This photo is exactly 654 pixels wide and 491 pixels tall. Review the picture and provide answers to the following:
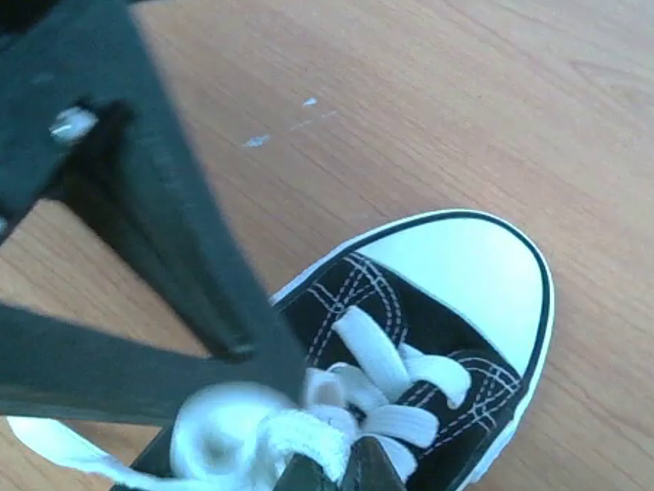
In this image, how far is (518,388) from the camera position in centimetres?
17.9

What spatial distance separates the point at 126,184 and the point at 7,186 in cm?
3.0

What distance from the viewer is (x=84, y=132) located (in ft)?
0.27

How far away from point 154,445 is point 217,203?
0.09 metres

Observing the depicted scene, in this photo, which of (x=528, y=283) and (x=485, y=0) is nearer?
(x=528, y=283)

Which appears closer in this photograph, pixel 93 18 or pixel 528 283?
pixel 93 18

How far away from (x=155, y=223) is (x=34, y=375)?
37 millimetres

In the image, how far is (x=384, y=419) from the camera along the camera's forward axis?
0.498ft

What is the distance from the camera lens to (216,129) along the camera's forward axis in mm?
271

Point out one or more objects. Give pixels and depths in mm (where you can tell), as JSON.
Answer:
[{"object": "white toe cap", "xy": [475, 277], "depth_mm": 192}, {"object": "bunched white lace", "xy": [304, 432]}]

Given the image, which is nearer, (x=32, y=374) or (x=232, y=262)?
(x=32, y=374)

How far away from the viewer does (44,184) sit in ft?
0.25

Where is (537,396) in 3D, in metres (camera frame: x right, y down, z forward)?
(0.082, 0.059, 0.217)

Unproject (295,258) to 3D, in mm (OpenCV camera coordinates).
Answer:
(-13, 6, 237)

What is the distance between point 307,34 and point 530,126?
132 millimetres

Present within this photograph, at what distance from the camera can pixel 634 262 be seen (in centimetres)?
26.0

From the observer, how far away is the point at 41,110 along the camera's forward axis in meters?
0.07

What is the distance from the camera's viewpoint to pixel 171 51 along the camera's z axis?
29.8 cm
